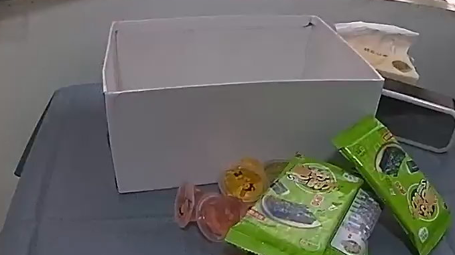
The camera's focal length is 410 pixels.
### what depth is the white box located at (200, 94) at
0.368 meters

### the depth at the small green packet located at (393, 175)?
0.407 meters

